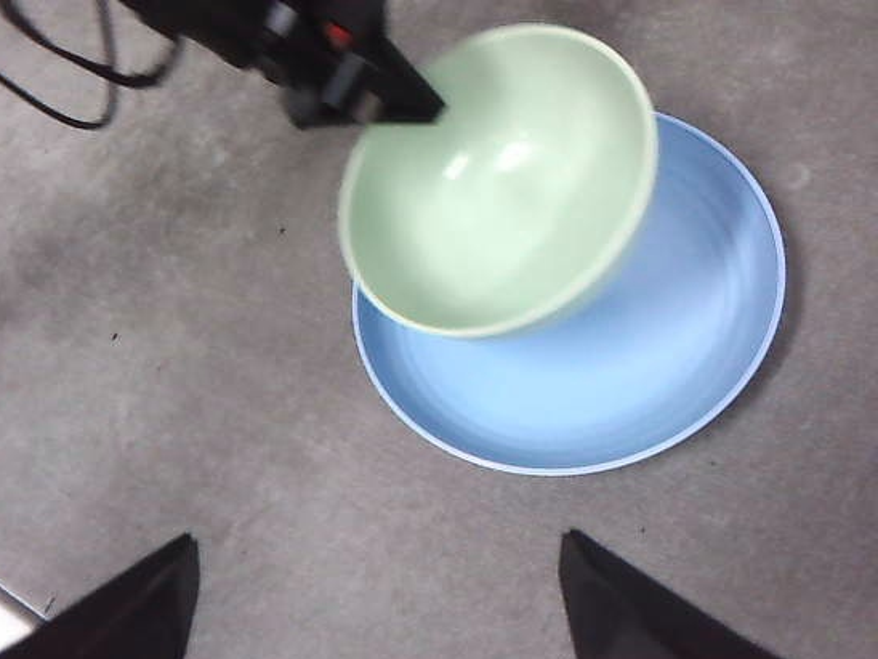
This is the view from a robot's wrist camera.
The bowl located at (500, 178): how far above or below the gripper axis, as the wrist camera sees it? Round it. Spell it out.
Up by four centimetres.
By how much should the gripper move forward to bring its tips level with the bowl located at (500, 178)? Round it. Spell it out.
Twenty-six centimetres.
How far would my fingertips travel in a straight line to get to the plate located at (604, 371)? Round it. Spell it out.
Twenty-five centimetres.
